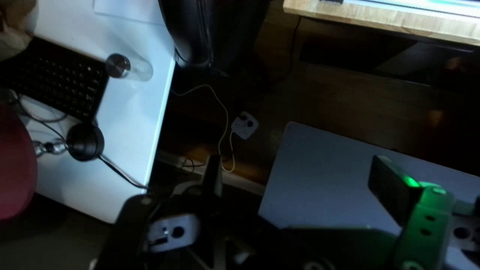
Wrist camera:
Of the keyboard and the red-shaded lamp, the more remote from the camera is the keyboard.
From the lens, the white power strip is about 1227 millimeters away.
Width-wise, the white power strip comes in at 105 millimeters.
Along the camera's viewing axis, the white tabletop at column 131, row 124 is 563 millimeters out.
